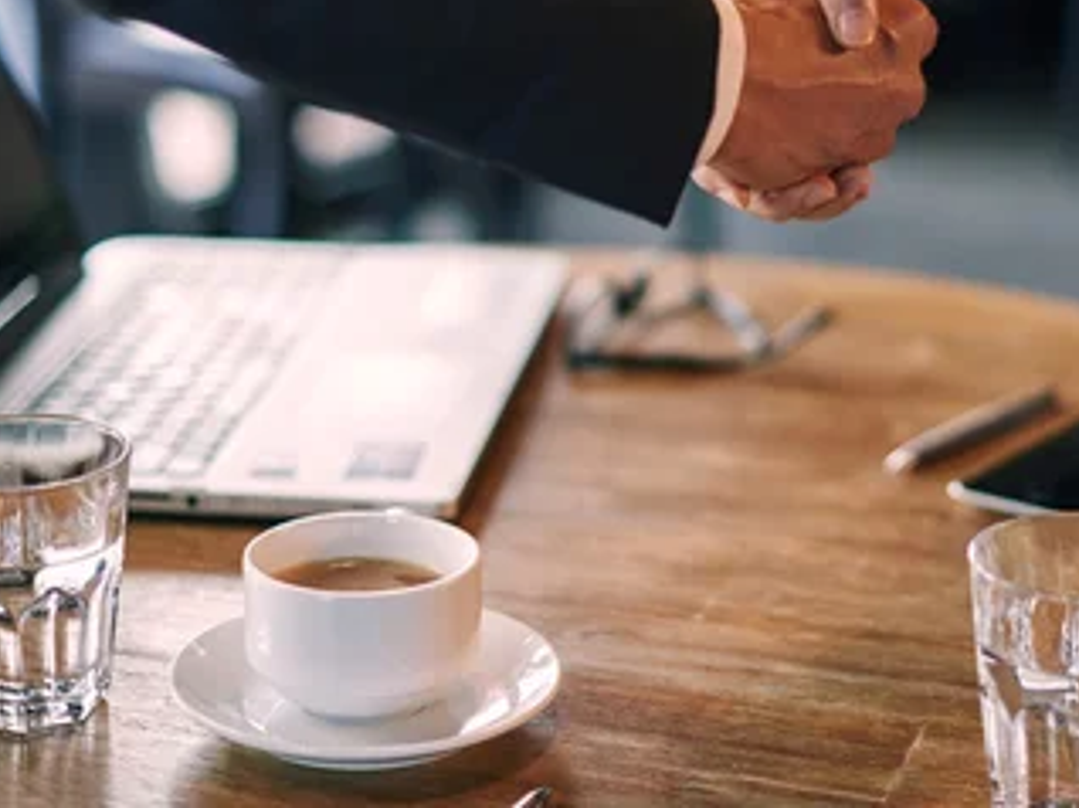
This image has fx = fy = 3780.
Query: distance from camera to the eyeglasses? No need to be exact.
Result: The distance between the lens and the eyeglasses is 1.8 meters.
Query: Depth check: which is nearer the camera, the laptop keyboard or the water glass @ (18, 565)?
Result: Depth-wise, of the laptop keyboard and the water glass @ (18, 565), the nearer is the water glass.
